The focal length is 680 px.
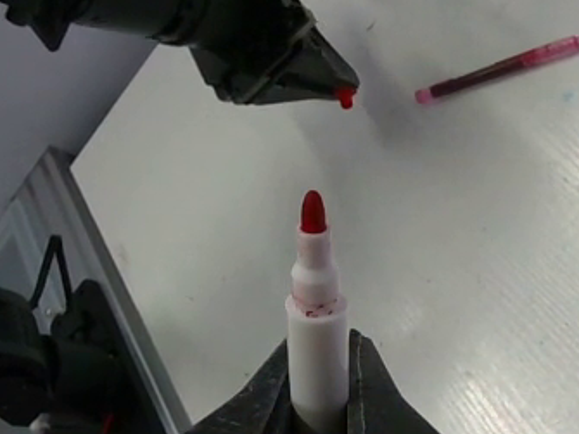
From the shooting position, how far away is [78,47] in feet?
2.35

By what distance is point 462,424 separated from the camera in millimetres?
381

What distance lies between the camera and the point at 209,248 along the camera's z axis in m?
0.57

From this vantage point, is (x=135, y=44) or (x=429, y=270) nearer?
(x=429, y=270)

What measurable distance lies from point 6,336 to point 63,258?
20.3cm

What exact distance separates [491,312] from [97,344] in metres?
0.35

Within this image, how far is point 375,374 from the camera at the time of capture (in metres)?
0.11

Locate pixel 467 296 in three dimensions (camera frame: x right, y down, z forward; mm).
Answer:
(108, 48, 403)

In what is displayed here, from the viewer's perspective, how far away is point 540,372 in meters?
0.36

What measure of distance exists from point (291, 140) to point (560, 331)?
26.3 cm

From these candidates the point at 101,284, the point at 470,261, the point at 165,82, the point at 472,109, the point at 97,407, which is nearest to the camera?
the point at 470,261

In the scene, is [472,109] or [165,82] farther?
[165,82]

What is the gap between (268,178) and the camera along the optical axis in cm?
54.5

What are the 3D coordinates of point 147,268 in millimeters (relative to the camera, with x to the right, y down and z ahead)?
(-124, 47, 614)

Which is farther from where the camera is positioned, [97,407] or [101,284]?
[101,284]

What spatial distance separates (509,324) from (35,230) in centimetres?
53.9

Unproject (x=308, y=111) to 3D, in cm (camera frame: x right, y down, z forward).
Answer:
(1.6, -8.1, 53.8)

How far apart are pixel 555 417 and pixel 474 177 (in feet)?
0.51

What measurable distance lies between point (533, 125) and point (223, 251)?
0.865 feet

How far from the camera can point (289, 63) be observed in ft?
1.34

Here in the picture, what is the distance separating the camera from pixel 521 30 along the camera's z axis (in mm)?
433

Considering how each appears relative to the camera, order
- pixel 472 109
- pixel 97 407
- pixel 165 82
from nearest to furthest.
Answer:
pixel 472 109 < pixel 97 407 < pixel 165 82

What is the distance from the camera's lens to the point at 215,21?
38.5 cm
